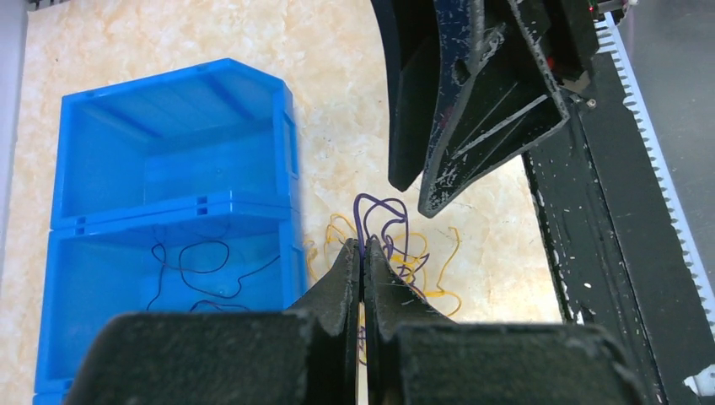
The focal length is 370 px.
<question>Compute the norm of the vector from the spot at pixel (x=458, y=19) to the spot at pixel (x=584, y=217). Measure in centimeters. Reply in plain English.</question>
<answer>They're about 33.7 cm apart.</answer>
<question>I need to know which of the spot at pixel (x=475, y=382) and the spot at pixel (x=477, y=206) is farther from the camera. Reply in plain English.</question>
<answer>The spot at pixel (x=477, y=206) is deeper.</answer>
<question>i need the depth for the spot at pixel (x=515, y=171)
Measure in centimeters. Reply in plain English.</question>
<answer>Close to 40.4 cm.</answer>
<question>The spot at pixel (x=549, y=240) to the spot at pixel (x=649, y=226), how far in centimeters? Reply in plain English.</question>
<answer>Around 9.5 cm.</answer>
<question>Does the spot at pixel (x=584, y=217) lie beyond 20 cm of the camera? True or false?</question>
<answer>true</answer>
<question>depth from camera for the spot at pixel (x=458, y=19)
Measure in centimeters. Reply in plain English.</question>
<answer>It's about 11.8 cm away.</answer>
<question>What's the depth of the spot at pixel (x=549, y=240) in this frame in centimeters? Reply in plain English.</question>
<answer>Depth: 38.4 cm.</answer>
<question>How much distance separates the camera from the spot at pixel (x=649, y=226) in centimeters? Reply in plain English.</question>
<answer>Around 36.2 cm.</answer>
